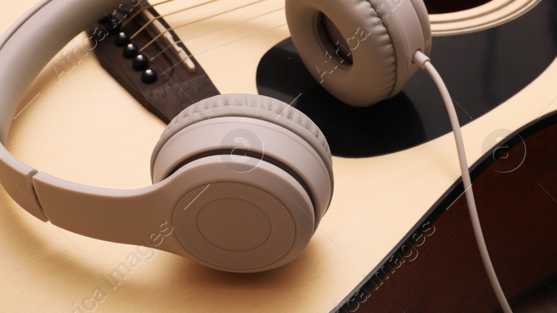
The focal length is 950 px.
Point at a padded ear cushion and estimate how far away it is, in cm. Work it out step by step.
Location: (253, 112)
Edges: (176, 116), (320, 131)
Size in pixels = √((320 - 176)² + (131 - 116)²) = 145 px
True size ≈ 4.5 cm
Depth = focal length · true size / size in pixels = 950 · 4.5 / 145 = 29.5 cm
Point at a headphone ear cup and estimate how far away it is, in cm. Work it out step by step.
Location: (245, 180)
Edges: (208, 100), (283, 264)
Size in pixels = √((283 - 208)² + (264 - 100)²) = 180 px
True size ≈ 5.5 cm
Depth = focal length · true size / size in pixels = 950 · 5.5 / 180 = 29.0 cm
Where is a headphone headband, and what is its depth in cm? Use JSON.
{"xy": [65, 26], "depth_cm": 37.3}
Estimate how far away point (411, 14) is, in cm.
33.9
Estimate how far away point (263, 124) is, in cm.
28.7
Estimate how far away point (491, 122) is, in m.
0.37
